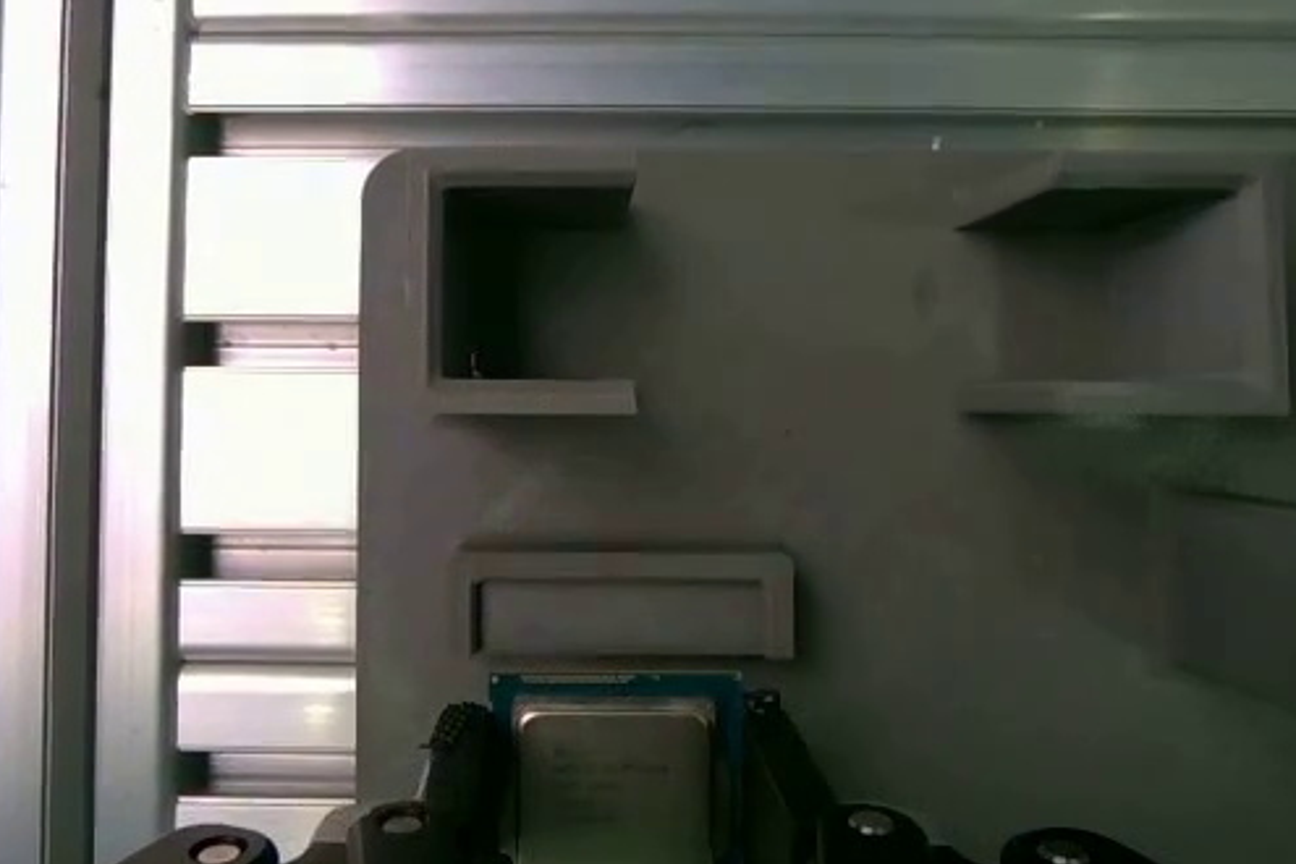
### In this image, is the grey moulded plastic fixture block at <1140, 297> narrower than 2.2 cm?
no

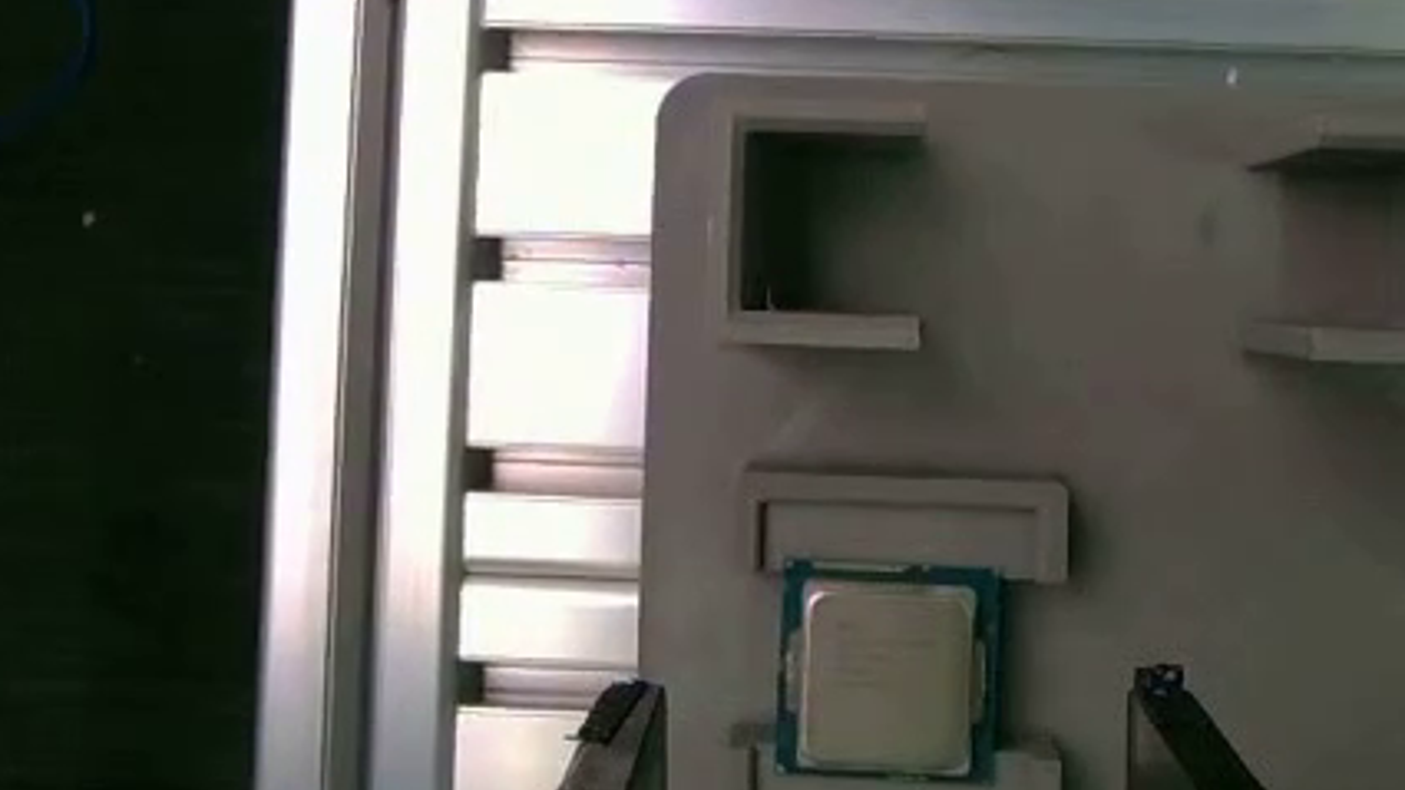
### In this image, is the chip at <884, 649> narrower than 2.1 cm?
no

